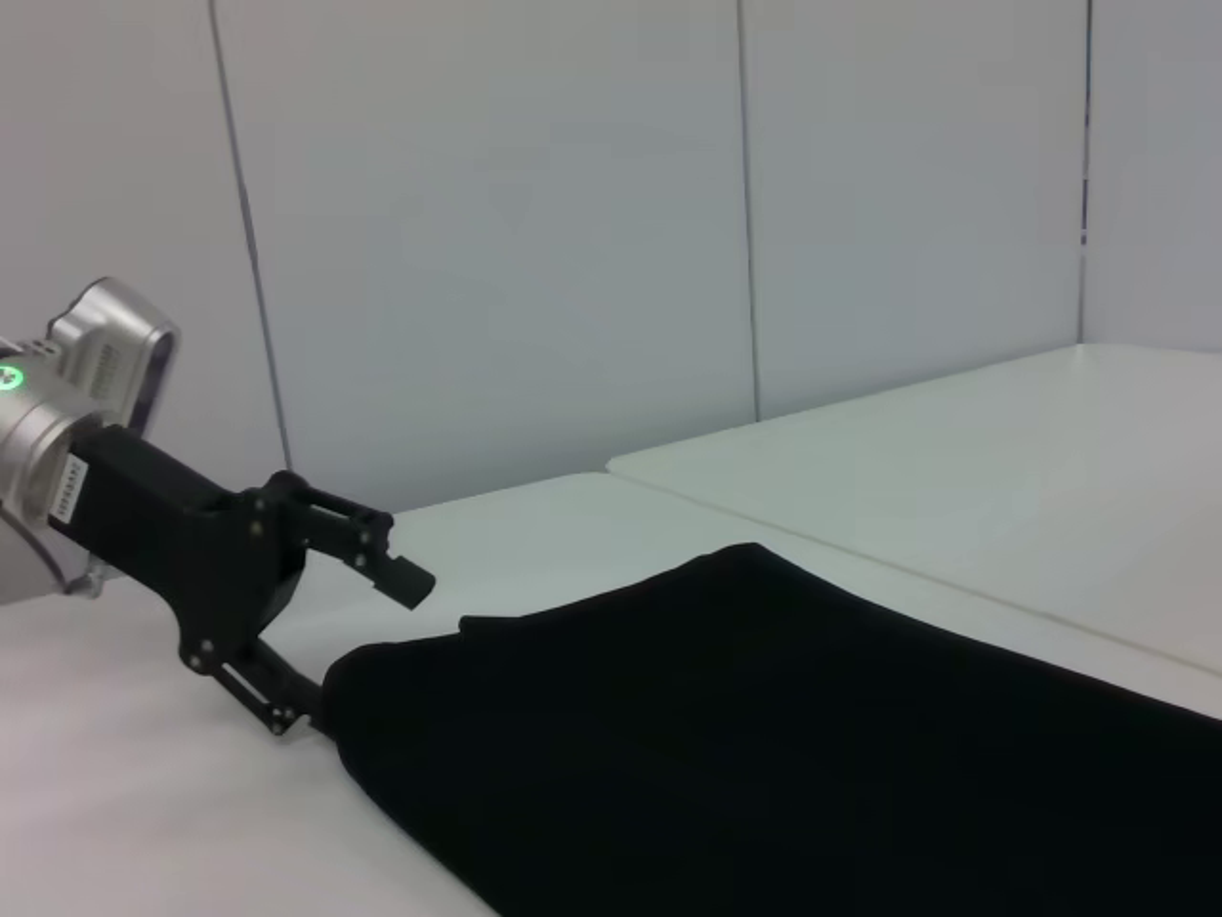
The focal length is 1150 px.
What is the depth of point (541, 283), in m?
0.872
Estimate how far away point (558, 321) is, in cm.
88.6
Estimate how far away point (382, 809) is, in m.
0.413
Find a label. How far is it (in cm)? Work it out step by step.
Position in the image: (73, 469)
Opposite edges: (59, 520), (79, 458)
Apparent size = sqrt((79 - 59)**2 + (520 - 458)**2) = 65 px
Real size ~ 2.7 cm
Depth = focal length * real size / apparent size = 1150 * 2.7 / 65 = 47.8 cm
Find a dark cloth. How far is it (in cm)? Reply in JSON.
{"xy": [718, 736], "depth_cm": 43.7}
